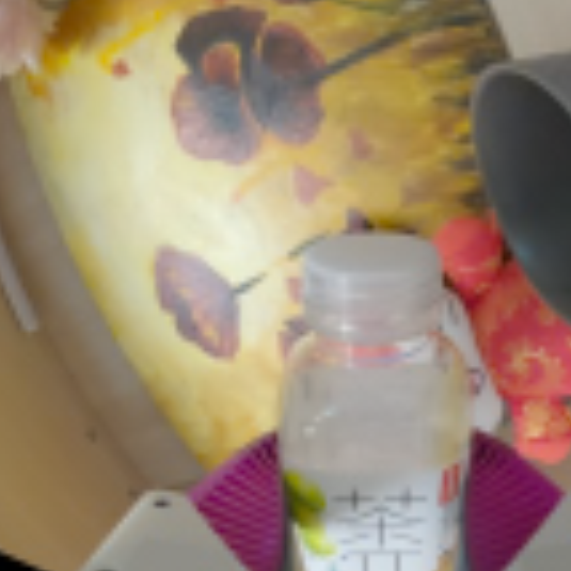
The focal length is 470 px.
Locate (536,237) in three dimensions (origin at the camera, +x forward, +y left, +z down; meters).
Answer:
(0.155, -0.092, -0.017)

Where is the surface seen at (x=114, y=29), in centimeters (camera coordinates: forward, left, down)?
(32.0, 14.9, -20.0)

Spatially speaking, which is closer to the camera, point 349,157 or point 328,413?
point 328,413

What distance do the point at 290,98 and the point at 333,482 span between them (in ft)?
0.89

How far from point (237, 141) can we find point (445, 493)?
0.940 ft

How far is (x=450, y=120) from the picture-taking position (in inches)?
11.43

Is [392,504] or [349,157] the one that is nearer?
[392,504]

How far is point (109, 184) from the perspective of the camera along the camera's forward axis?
370mm

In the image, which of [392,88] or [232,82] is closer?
[392,88]

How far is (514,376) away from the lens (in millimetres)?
252

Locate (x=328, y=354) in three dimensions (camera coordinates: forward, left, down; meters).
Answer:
(0.109, -0.010, 0.016)

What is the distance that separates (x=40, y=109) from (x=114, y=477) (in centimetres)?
38.9

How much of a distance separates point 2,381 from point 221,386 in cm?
21.7

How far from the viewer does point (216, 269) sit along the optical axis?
1.229 feet

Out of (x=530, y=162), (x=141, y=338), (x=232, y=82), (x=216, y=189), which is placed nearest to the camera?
(x=530, y=162)

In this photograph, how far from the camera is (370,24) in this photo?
0.28 meters

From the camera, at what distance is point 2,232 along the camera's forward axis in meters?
0.44

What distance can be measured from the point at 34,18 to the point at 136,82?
107 millimetres

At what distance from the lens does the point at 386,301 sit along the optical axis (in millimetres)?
99

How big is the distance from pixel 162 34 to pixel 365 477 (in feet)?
1.10

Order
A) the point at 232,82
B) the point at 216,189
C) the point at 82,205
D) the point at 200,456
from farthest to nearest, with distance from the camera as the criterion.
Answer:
the point at 200,456
the point at 82,205
the point at 216,189
the point at 232,82

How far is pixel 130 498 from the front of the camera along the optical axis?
0.48 metres

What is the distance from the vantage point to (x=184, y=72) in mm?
321
